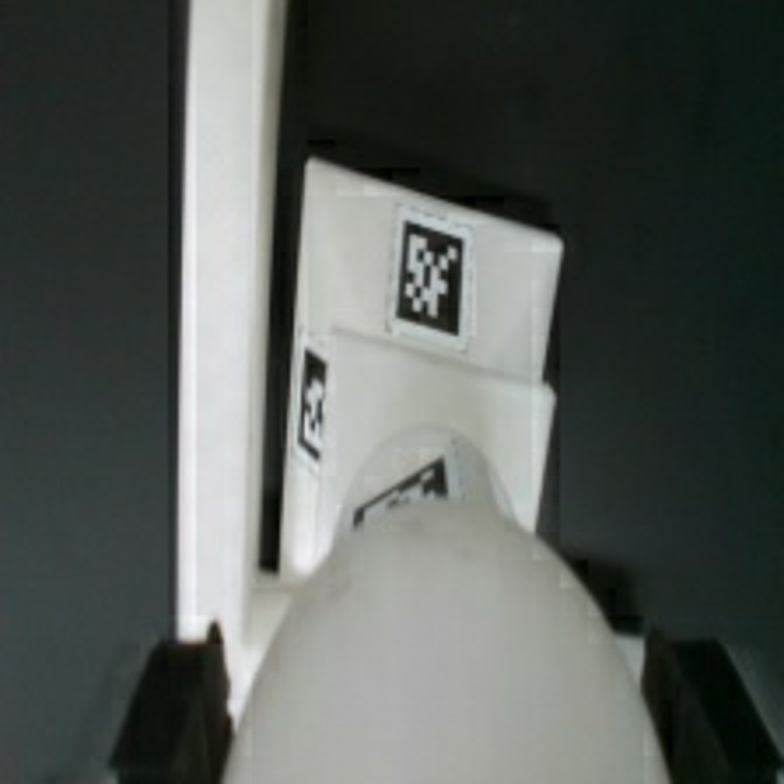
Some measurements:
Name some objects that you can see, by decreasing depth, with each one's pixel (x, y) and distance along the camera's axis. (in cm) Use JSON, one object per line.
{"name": "white box", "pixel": [355, 229], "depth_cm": 17.5}
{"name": "white plastic bar", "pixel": [236, 47], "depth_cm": 14.8}
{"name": "white box", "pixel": [379, 390], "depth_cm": 13.1}

